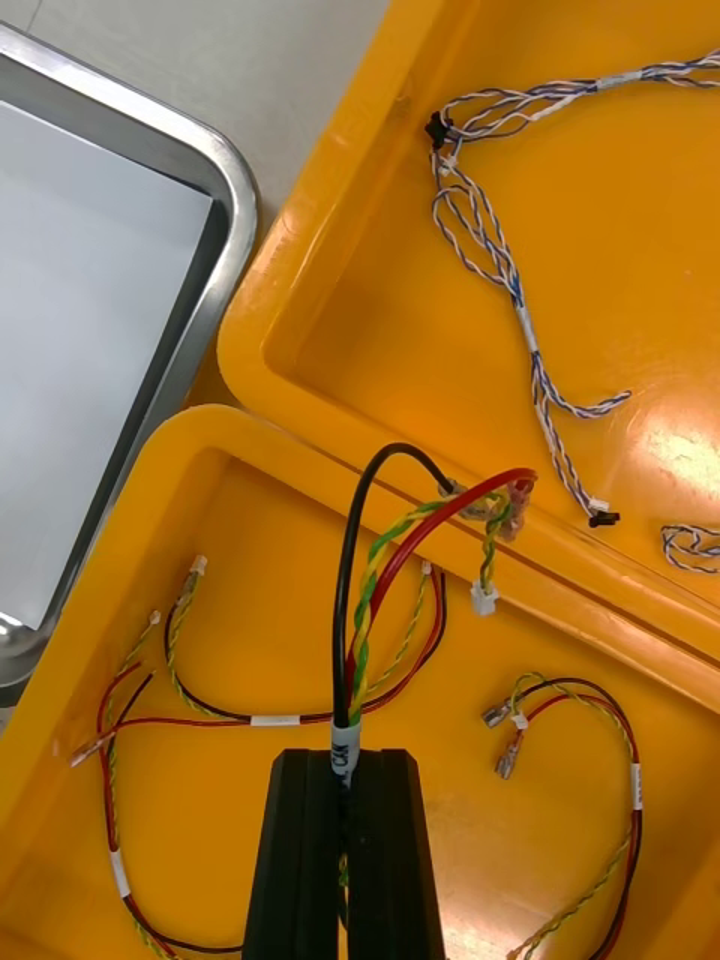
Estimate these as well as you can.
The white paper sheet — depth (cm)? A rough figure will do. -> Around 26cm
